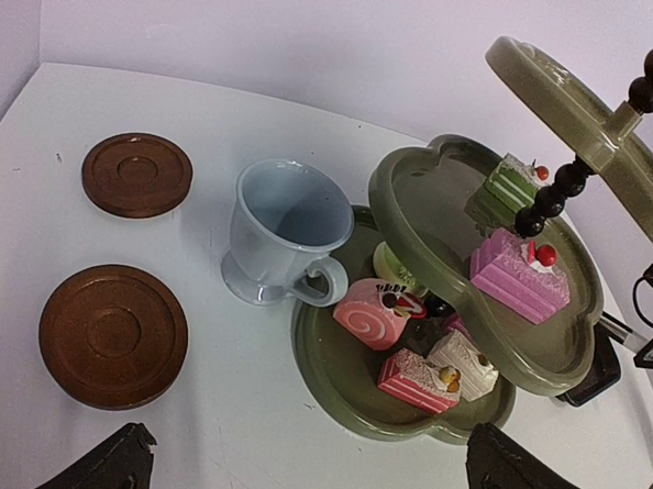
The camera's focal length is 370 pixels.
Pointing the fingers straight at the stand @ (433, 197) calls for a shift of 90mm to the right and 14mm up.
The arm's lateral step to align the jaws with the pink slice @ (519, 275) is 130mm to the right.
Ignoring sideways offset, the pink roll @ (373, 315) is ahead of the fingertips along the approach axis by 190mm.
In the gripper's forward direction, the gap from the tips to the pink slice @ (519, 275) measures 122mm.
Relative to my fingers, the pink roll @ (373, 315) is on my right.
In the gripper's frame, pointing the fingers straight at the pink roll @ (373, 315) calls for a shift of 50mm to the right and 85mm down.
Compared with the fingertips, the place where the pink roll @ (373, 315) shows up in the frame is higher.
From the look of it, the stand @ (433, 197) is 264mm from the camera.
